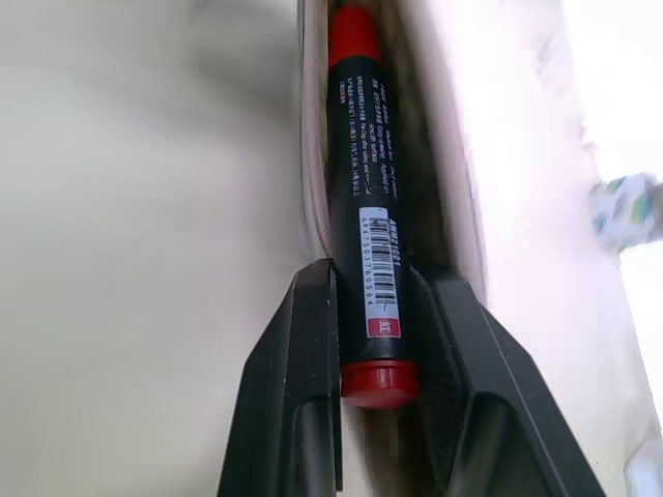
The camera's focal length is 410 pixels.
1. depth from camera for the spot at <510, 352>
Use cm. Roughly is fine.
I'd estimate 6 centimetres.
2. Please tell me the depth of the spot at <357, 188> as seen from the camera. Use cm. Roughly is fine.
10 centimetres, roughly.
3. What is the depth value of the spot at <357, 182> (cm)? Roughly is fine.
The depth is 10 centimetres.
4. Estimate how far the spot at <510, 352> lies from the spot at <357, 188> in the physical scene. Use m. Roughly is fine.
0.05 metres
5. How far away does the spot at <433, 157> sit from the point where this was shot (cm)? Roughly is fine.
Roughly 11 centimetres.
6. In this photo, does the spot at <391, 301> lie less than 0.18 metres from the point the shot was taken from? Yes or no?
Yes
